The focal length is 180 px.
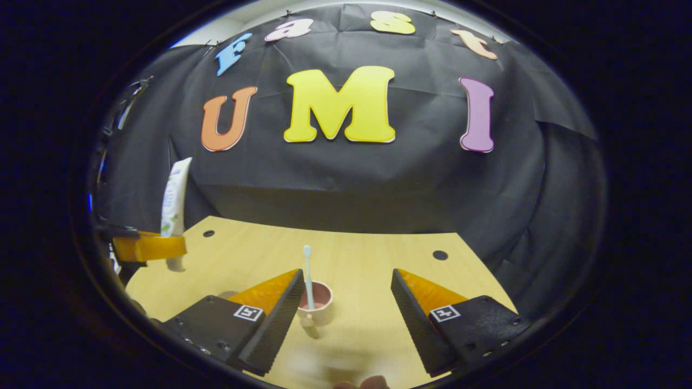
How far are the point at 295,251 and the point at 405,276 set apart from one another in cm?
44.3

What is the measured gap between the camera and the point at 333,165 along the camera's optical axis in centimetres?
52.6

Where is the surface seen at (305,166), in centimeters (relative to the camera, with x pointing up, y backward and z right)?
(16.4, -54.3, -12.0)

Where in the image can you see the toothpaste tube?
(175, 197)

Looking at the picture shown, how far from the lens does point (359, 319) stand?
0.936 ft

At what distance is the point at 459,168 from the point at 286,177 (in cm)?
57.2

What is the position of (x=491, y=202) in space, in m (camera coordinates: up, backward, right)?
(0.036, -0.495, 0.559)

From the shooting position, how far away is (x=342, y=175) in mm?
535

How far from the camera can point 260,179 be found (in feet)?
1.910

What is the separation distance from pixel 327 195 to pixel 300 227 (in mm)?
189

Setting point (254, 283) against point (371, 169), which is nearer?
point (254, 283)

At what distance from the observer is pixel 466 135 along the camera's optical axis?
0.412 m

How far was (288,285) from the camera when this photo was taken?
0.117 metres

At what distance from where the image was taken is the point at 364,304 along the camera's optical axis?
0.324 m

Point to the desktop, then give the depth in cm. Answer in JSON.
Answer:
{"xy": [378, 259], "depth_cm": 47.3}

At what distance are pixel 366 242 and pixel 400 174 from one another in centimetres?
26.2

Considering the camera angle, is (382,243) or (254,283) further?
(382,243)

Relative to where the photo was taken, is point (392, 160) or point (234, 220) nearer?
point (392, 160)

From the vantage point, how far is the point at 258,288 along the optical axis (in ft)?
0.344
